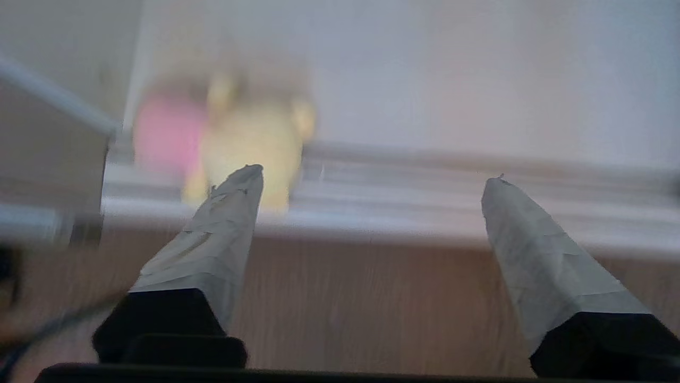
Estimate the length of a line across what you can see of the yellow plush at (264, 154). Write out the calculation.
Physical size ~ 10.5 cm
Opposite edges: (202, 139), (300, 164)
Size in the image = sqrt((300 - 202)**2 + (164 - 139)**2) = 101 px
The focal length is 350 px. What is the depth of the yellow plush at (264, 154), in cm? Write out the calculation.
Distance from the camera = focal length * physical size / size in the image = 350 * 10.5 / 101 = 36.4 cm
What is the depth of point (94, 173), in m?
0.395
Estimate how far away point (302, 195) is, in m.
0.434
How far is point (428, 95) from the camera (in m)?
0.466
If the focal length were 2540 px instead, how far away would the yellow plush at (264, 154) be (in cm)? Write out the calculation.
Distance from the camera = focal length * physical size / size in the image = 2540 * 10.5 / 101 = 264.1 cm
